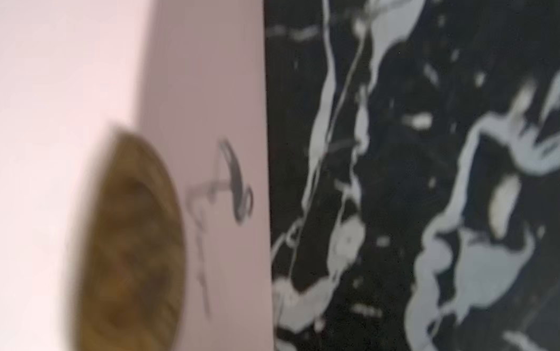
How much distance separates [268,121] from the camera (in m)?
0.09

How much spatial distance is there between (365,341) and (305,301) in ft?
0.06

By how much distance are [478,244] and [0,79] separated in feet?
0.44

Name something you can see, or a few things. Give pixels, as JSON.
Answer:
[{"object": "round gold seal", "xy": [130, 258]}]

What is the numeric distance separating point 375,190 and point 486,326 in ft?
0.13

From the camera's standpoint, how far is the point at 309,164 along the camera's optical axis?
91 millimetres

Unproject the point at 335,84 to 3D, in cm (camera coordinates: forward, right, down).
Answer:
(9.1, 1.3, -2.0)

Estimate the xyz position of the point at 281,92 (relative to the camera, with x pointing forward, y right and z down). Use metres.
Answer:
(0.092, 0.000, -0.018)

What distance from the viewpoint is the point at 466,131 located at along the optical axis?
8.7 centimetres

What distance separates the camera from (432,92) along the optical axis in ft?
0.29

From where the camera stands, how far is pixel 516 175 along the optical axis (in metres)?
0.09

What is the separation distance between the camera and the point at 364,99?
90mm

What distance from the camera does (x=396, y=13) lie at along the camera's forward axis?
0.292 feet

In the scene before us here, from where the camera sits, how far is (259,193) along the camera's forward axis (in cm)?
9.0
